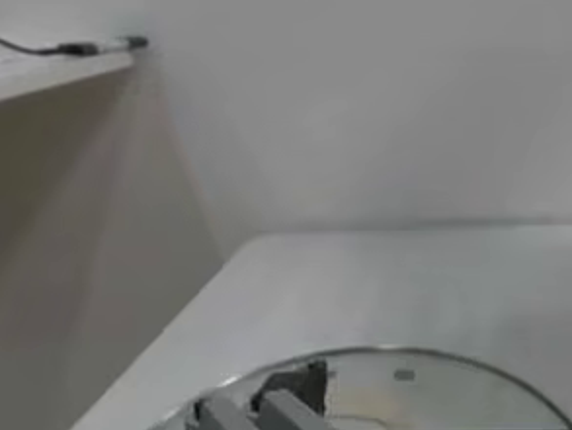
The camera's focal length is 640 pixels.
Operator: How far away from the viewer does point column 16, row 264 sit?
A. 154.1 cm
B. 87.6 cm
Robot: B
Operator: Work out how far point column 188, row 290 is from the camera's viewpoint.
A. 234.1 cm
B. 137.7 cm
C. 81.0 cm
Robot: C
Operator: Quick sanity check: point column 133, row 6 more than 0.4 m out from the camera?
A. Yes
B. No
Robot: A
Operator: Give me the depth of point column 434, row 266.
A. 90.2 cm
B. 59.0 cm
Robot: B
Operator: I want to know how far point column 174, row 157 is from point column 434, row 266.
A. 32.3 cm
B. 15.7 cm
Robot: A
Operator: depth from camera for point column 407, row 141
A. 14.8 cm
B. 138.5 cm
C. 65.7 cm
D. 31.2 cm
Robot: C
